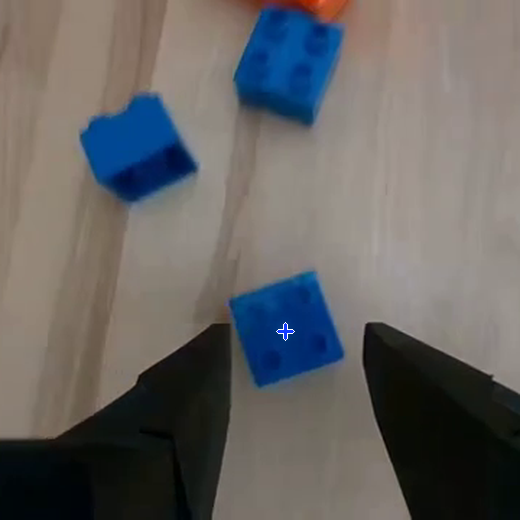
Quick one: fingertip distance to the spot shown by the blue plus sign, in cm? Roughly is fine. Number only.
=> 4
